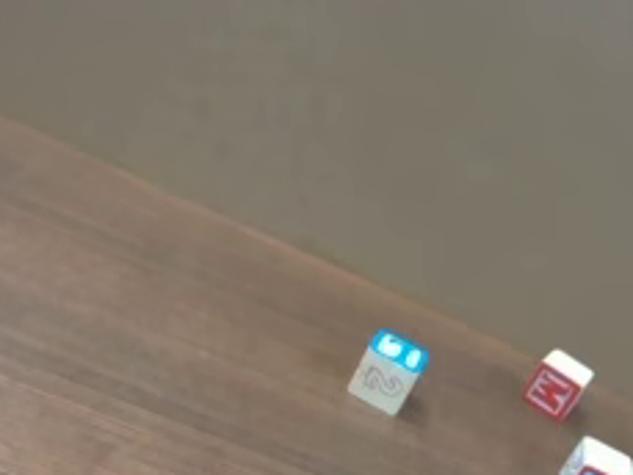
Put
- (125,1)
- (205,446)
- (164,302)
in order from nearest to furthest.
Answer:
(205,446) → (164,302) → (125,1)

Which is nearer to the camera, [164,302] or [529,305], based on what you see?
[164,302]

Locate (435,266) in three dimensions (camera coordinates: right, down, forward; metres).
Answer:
(0.082, 0.021, 0.620)

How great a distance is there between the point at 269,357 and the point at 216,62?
0.213 m

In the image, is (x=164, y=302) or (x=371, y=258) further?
(x=371, y=258)

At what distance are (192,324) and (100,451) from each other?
0.421 ft

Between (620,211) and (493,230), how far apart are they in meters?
0.083

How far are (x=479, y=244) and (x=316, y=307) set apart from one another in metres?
0.129

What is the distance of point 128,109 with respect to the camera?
61.6cm

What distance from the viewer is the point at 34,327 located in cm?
42.1

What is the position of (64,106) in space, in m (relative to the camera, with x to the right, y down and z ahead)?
(-0.169, -0.087, 0.622)

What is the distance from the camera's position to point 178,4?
0.588 metres

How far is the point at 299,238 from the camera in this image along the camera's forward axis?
628 mm

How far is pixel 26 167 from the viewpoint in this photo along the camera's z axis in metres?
0.570

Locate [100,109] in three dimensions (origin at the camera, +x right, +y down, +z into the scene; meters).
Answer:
(-0.144, -0.084, 0.619)

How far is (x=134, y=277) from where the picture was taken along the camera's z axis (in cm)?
50.1

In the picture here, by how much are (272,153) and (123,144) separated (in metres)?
0.103

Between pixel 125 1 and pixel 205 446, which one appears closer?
pixel 205 446

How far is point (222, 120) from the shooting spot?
1.996 feet

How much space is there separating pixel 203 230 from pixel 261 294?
0.073 m

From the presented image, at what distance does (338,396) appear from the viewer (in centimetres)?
47.5

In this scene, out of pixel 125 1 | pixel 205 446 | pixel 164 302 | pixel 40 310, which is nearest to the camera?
pixel 205 446

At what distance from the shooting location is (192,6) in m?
0.588
